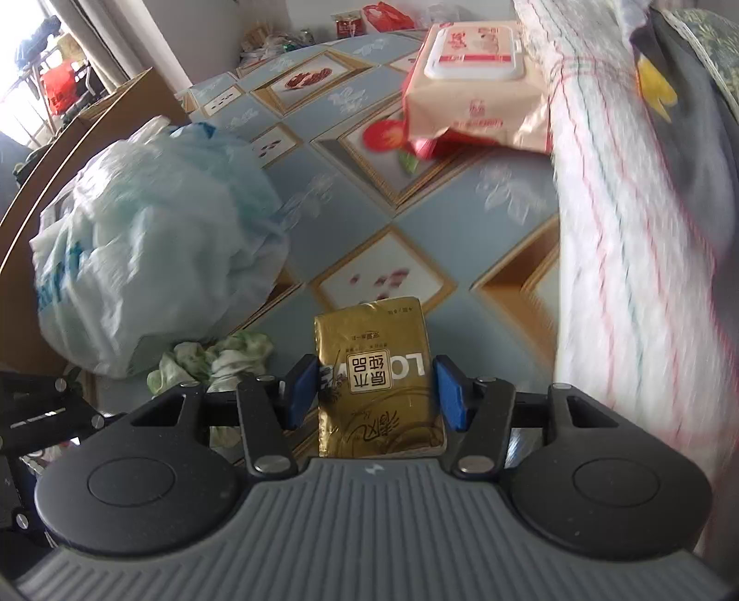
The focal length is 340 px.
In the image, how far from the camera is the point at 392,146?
25.0 centimetres

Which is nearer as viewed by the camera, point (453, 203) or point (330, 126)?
point (453, 203)

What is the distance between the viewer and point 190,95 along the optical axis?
468mm

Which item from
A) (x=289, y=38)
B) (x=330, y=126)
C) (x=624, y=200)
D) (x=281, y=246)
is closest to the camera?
(x=624, y=200)

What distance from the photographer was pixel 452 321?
6.70 inches

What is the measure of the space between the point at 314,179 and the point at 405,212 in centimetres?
8.3

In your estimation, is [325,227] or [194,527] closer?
[194,527]

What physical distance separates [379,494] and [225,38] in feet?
6.05

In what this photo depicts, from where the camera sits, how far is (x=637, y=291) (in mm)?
104

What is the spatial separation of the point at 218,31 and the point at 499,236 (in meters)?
1.73

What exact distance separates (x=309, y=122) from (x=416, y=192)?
153 mm

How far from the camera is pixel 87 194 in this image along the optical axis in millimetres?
161

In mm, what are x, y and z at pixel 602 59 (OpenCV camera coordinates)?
(158, -152, 162)

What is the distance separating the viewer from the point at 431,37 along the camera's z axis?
254 millimetres

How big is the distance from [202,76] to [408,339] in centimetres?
163.3

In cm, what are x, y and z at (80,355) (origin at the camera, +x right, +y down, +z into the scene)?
(-20.9, 5.4, 17.7)

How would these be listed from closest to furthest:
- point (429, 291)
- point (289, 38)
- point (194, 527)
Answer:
1. point (194, 527)
2. point (429, 291)
3. point (289, 38)

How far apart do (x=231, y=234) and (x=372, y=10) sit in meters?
1.46

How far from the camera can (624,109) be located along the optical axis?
5.57 inches

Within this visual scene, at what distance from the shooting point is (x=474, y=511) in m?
0.04

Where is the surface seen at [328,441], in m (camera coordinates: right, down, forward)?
(-0.016, 0.057, 0.113)

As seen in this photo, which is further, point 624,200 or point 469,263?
point 469,263

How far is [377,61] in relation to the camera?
34.7 cm
